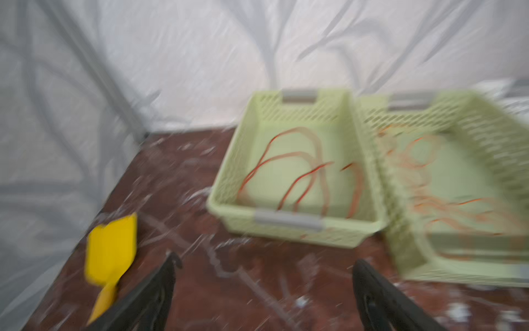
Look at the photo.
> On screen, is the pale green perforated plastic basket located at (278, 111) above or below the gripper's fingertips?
above
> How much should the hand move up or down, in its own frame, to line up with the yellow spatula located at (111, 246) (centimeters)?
14.7 cm down
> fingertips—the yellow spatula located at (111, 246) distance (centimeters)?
31.2 cm
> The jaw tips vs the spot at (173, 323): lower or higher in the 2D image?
higher
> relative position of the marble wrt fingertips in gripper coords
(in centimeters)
0.0 cm to the left / 15.8 cm down / 9.4 cm forward
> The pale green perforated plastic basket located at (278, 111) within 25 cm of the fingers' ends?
no
